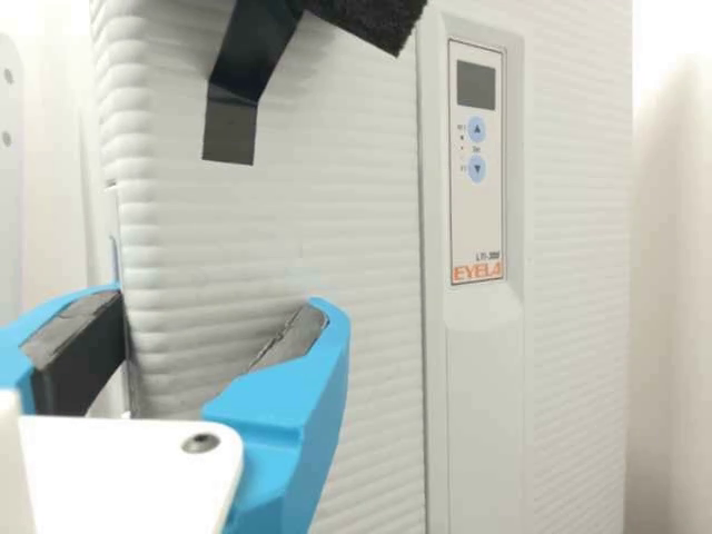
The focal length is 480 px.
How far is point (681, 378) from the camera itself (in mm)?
322

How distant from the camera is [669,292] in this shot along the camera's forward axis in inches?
12.72

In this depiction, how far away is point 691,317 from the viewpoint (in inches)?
12.34

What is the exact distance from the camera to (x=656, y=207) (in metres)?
0.324

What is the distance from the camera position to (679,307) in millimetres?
319

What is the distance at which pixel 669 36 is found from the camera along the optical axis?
31.0 centimetres

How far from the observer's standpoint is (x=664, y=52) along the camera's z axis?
0.313 m

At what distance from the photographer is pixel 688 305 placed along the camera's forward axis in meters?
0.315

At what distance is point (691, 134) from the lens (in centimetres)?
30.4
